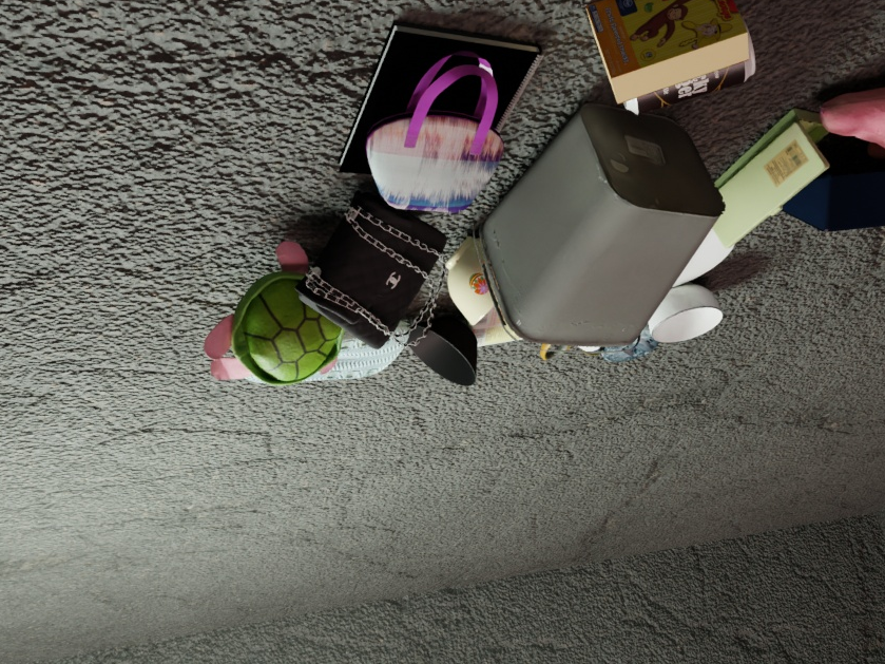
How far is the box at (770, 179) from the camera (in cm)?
119.7
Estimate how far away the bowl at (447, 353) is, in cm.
136.3
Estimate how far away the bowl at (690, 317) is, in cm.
147.2
